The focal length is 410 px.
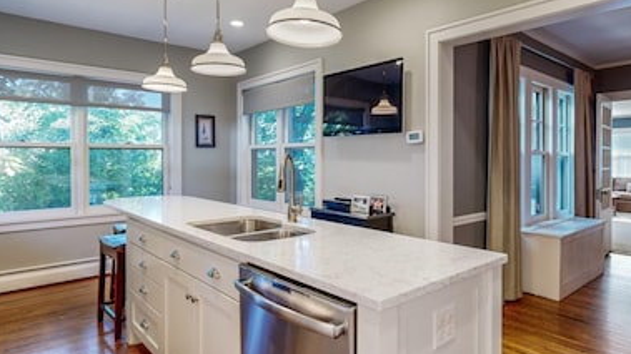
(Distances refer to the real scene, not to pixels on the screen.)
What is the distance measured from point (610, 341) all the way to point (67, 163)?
16.9 feet

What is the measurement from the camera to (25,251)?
4.18 meters

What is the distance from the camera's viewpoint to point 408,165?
10.5ft

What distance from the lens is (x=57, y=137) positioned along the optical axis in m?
4.36

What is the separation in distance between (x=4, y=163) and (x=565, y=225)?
18.7ft

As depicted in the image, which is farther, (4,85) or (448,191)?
(4,85)

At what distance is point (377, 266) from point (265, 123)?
397cm

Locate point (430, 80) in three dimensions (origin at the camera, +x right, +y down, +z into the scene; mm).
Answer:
(858, -724, 2965)

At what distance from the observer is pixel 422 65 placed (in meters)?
3.03

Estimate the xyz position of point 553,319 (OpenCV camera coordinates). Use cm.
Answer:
(191, 113, 325)

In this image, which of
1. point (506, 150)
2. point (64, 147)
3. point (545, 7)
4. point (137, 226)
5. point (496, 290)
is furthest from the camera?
point (64, 147)

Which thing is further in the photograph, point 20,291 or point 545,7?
point 20,291

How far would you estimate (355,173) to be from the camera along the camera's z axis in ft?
12.2

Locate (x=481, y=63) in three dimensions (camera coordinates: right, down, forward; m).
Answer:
(1.52, -1.04, 3.60)

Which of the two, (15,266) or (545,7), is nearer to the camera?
(545,7)

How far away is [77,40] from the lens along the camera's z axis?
432 cm

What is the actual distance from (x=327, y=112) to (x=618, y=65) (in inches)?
180

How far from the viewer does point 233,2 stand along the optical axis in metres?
3.57

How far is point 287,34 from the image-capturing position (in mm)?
1937

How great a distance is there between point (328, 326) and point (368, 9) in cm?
294

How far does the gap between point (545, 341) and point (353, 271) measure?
2.27 m

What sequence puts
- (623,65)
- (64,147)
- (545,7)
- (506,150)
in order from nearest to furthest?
(545,7)
(506,150)
(64,147)
(623,65)

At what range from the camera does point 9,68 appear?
3990 millimetres
